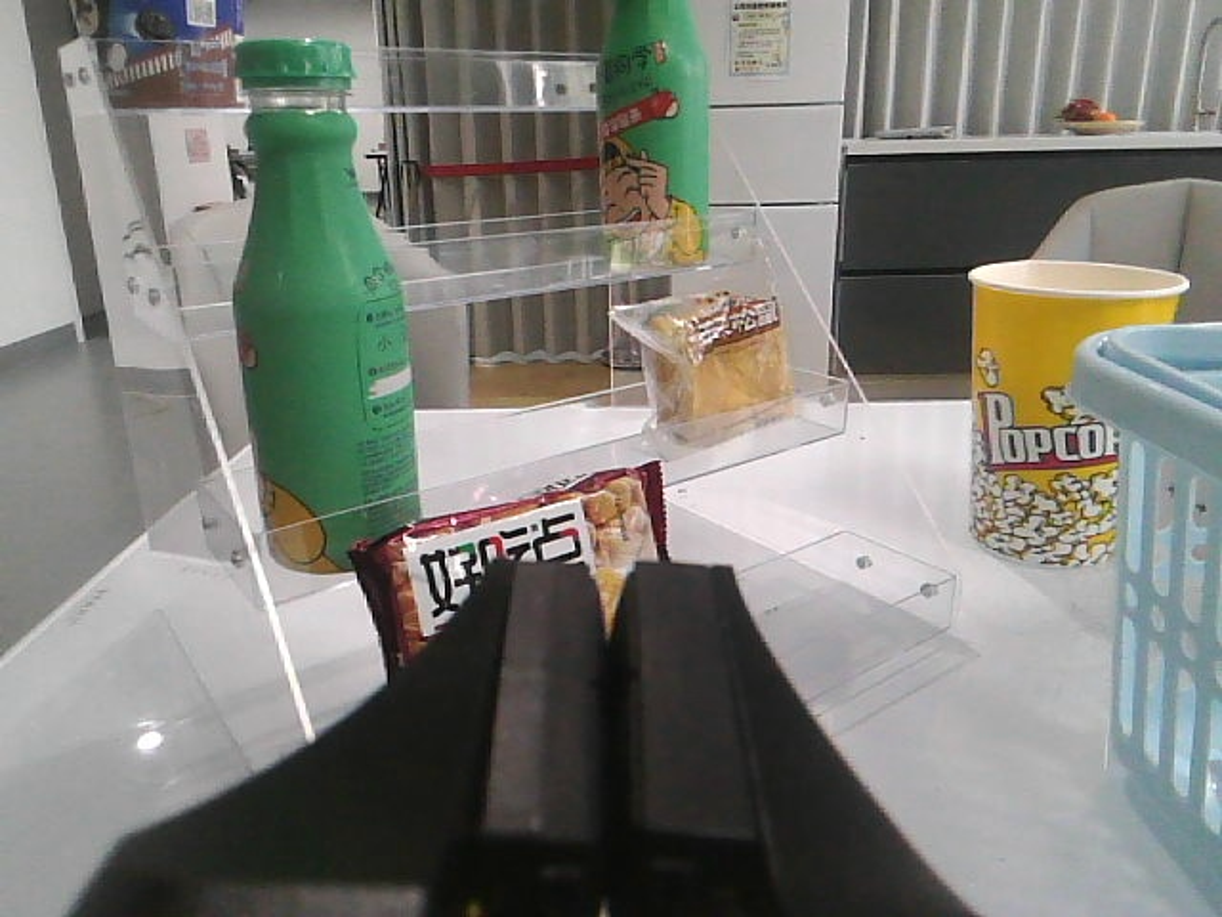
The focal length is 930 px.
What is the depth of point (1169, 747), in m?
0.36
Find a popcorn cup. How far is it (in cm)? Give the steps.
Location: (1051, 413)
Edges: (1058, 563), (1080, 262)
Span in pixels = √((1080 − 1058)² + (563 − 262)²) = 302 px
True span ≈ 19.6 cm
Distance from the camera = focal length × true span ÷ span in pixels = 930 × 19.6 ÷ 302 = 60.4 cm
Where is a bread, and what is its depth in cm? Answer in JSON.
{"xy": [715, 358], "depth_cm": 49.6}
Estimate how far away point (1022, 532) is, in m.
0.59
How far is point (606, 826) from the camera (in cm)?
7.3
